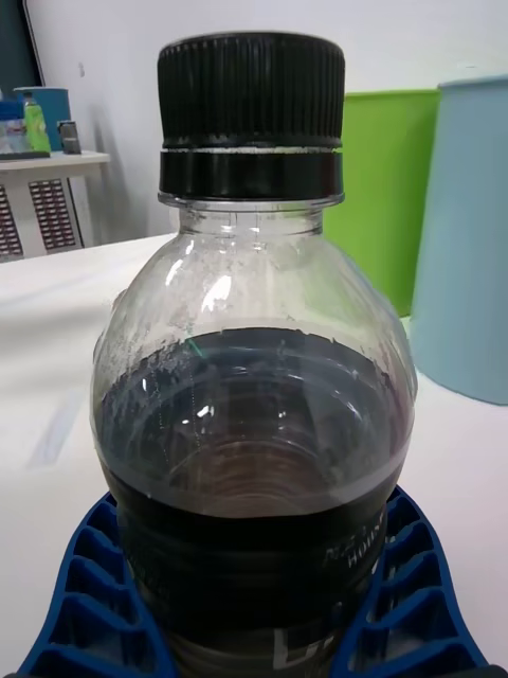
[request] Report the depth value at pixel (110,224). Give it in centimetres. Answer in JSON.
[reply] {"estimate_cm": 222.9}
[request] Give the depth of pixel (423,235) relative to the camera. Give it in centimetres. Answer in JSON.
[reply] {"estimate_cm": 34.2}
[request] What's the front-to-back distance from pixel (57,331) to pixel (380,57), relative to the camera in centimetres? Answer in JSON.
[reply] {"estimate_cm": 8.3}
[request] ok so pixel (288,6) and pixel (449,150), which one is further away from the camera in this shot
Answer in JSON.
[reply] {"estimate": "pixel (288,6)"}
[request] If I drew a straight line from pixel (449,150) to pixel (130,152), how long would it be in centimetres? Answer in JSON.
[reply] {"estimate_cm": 156.5}
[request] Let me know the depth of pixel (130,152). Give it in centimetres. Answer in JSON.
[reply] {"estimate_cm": 160.0}
